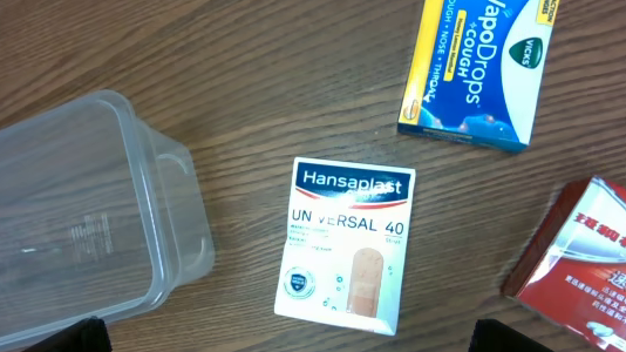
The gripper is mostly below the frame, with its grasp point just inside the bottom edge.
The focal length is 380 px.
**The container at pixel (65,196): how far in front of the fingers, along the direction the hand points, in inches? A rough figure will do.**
9 in in the pointing direction.

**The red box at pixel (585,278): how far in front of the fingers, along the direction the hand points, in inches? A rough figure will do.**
4 in in the pointing direction.

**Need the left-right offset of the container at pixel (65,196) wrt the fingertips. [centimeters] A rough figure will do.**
I'd say 20 cm left.

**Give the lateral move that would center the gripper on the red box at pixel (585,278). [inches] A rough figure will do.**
Something like 7 in right.

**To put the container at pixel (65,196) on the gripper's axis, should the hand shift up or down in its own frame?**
You'd move down.

